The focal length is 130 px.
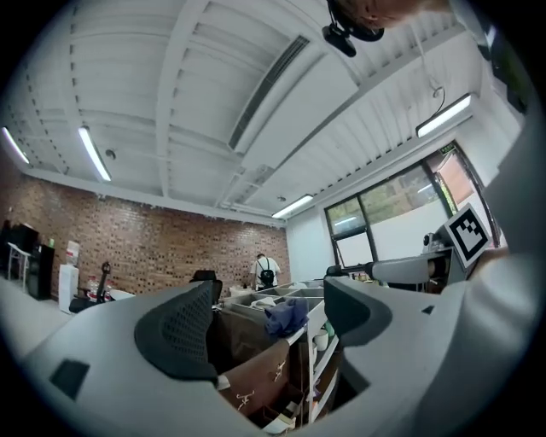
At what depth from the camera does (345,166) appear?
229.3cm

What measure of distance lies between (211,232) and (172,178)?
4.757ft

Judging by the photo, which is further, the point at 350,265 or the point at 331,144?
the point at 350,265

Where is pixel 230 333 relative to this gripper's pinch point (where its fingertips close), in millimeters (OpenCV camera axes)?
(-164, 401, 276)

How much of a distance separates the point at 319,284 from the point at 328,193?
2452 mm

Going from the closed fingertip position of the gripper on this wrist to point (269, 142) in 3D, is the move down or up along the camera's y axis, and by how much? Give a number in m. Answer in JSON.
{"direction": "up", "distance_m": 0.936}

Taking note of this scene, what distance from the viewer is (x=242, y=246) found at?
3.193m

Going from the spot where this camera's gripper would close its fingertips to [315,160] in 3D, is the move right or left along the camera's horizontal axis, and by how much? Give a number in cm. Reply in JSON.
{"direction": "right", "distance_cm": 79.3}

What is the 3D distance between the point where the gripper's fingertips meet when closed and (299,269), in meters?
3.855

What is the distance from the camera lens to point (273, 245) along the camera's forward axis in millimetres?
3744

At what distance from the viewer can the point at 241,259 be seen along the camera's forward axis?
304.7 centimetres

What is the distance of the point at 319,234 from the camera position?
327.9 centimetres

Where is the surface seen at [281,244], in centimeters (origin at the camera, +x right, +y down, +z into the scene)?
(31.7, 86.4, 392.2)

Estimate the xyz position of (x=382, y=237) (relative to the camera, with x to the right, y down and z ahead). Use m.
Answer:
(2.409, 0.452, 2.240)

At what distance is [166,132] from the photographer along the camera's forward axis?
4.211 ft

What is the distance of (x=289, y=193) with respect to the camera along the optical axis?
3133mm

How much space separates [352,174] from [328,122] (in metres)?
1.650

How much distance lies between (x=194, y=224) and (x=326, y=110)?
309.8cm

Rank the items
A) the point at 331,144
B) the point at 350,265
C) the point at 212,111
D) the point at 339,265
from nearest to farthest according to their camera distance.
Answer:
the point at 212,111, the point at 331,144, the point at 339,265, the point at 350,265

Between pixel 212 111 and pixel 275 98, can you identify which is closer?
pixel 275 98

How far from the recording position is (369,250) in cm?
240.8

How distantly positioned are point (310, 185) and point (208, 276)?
2725 mm

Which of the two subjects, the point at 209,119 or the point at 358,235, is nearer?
the point at 209,119

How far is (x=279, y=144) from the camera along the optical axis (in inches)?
56.80

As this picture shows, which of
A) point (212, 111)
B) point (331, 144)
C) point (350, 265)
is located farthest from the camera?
point (350, 265)

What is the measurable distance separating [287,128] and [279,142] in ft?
0.659

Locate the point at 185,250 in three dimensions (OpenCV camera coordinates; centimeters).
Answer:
(-180.5, 71.6, 238.5)
